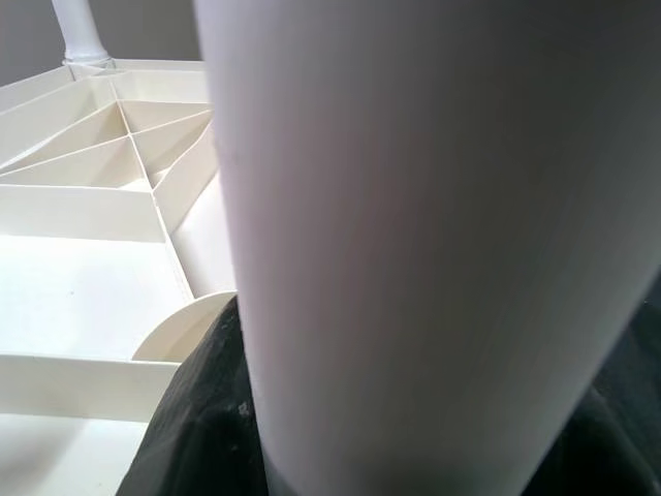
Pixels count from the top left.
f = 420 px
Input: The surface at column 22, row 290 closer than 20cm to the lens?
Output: no
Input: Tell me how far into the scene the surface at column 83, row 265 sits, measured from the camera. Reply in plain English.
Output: Depth: 27.2cm.
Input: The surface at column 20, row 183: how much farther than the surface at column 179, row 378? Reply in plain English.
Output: Depth difference is 23.8cm.
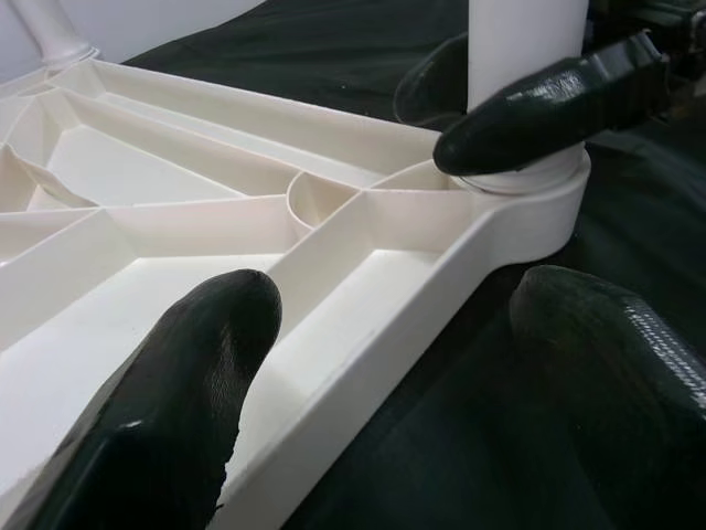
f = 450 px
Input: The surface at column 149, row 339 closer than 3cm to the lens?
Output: no
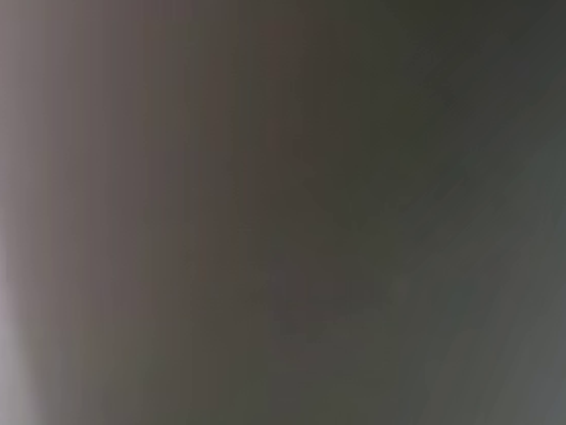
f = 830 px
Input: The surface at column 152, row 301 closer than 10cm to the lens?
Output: yes
